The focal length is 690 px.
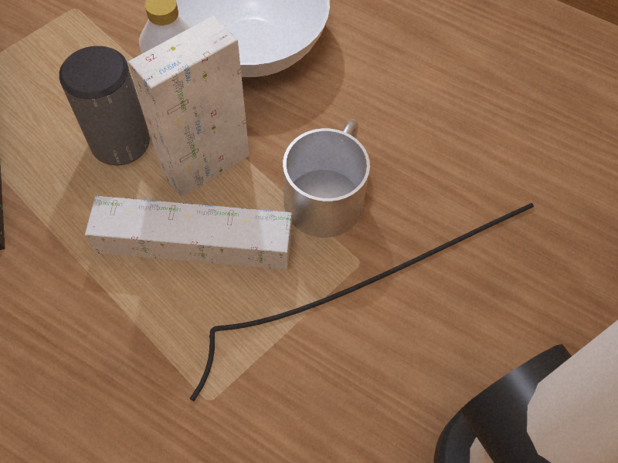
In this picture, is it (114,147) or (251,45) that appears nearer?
(114,147)

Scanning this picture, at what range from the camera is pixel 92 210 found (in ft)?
2.235

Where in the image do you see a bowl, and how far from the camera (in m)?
[264, 28], 0.848 m

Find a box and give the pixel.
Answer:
(190,232)

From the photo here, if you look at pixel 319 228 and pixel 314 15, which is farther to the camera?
pixel 314 15

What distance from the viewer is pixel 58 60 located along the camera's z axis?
2.700 ft

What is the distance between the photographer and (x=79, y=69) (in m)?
0.660

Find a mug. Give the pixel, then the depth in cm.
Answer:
[326, 177], 74.9 cm

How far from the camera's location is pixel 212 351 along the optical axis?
65.3cm

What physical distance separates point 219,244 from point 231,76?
0.159m

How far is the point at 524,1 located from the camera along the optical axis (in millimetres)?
885

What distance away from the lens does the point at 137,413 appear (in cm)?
63.0

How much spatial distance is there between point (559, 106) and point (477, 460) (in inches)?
17.49

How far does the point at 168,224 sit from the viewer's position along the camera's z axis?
26.58 inches

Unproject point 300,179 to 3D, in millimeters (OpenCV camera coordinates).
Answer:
(-9, -57, 747)

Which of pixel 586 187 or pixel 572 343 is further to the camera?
pixel 586 187

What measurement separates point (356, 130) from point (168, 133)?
20.3 cm

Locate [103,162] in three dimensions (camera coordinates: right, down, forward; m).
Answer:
(-0.223, -0.075, 0.750)

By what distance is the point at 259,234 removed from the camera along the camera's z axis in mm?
672

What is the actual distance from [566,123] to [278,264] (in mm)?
379
